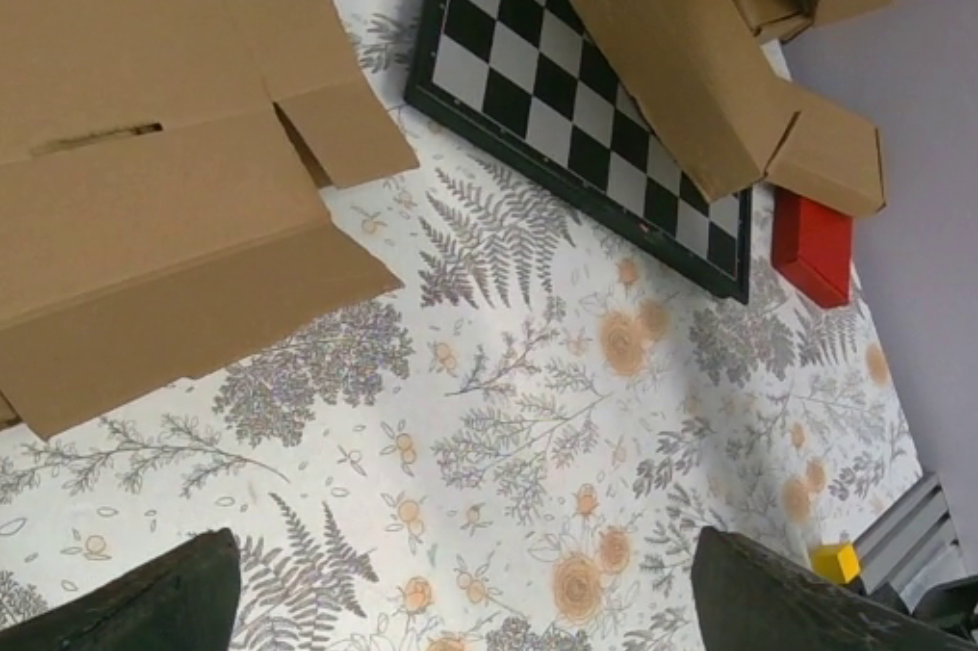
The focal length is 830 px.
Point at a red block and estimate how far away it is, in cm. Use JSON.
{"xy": [811, 245], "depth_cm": 70.6}
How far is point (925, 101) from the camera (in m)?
0.73
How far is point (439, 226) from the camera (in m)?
0.48
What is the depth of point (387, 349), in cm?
44.7
